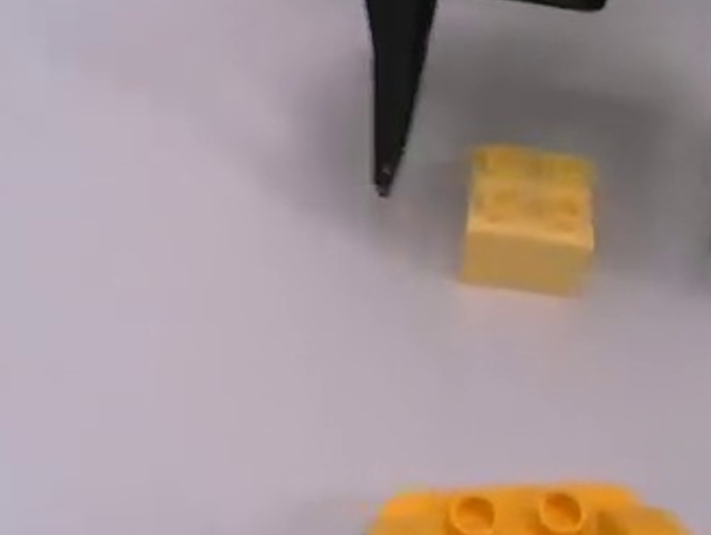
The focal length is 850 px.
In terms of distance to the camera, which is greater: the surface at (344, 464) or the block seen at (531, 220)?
The block seen at (531, 220) is more distant.
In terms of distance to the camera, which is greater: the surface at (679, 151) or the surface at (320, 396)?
The surface at (679, 151) is more distant.
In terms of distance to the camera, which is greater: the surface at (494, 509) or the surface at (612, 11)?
The surface at (612, 11) is more distant.
